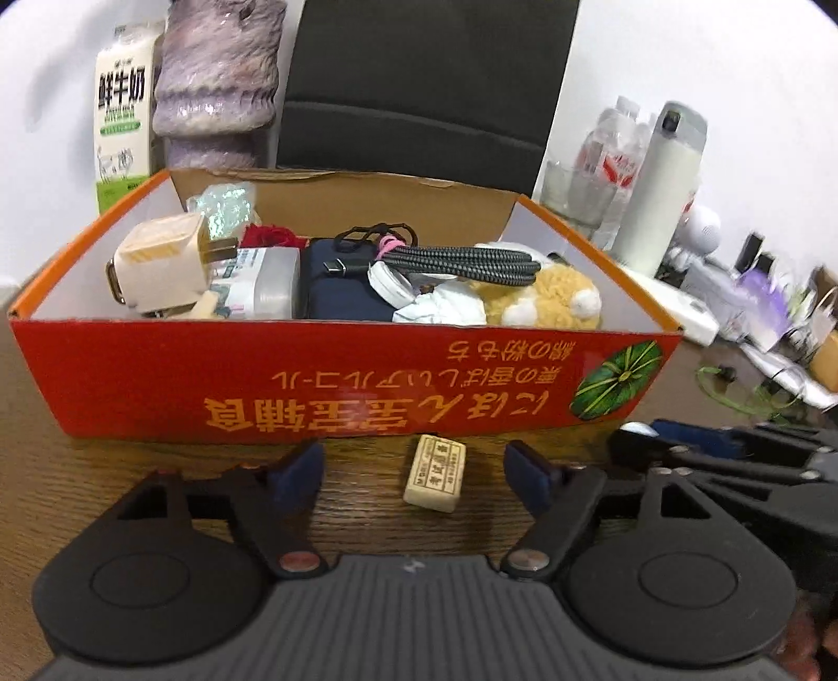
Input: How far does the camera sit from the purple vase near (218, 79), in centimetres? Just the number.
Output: 25
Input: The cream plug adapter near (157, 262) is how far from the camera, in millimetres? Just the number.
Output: 139
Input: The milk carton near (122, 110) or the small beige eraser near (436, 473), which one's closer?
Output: small beige eraser
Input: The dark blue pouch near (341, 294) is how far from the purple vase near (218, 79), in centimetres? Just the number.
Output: 26
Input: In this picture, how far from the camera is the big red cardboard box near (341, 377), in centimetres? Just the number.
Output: 14
